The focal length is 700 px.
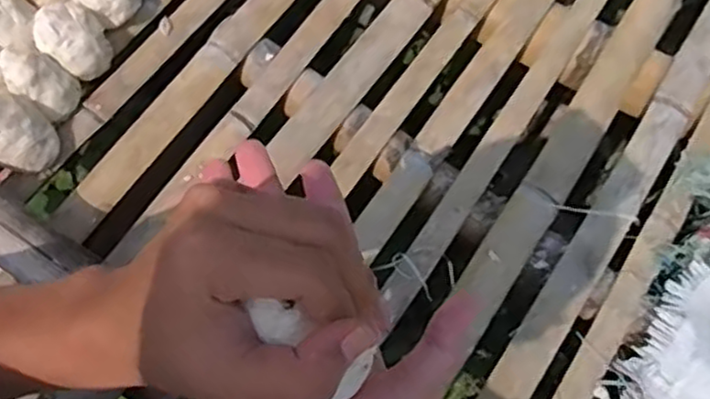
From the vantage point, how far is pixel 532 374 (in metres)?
0.69

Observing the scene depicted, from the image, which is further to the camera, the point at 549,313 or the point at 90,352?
the point at 549,313

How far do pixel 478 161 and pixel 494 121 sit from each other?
56 mm

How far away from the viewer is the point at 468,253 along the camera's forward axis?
2.426ft

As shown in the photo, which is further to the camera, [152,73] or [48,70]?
[152,73]

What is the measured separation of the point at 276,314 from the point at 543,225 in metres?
0.54

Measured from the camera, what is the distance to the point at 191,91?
0.73 meters

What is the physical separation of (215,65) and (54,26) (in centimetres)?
17.3

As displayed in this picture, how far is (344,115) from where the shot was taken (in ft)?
2.51

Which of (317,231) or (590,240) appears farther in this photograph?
(590,240)

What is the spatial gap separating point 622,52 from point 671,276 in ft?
0.90

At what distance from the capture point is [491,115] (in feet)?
2.62

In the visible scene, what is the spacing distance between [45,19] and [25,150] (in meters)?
0.14

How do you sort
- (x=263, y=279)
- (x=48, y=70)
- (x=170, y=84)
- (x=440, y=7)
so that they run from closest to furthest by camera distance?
1. (x=263, y=279)
2. (x=48, y=70)
3. (x=170, y=84)
4. (x=440, y=7)

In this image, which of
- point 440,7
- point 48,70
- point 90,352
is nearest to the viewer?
point 90,352

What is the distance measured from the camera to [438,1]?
2.777 feet

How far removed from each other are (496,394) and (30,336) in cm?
48.5

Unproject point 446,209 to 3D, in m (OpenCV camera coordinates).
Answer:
(0.091, 0.010, 0.742)

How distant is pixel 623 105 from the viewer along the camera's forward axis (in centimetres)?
86.4

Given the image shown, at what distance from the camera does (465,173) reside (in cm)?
76.5

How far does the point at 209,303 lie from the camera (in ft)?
0.82

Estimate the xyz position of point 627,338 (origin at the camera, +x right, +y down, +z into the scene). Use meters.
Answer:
(0.263, 0.137, 0.727)

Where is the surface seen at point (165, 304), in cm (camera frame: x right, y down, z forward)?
(-7.1, 3.9, 25.2)
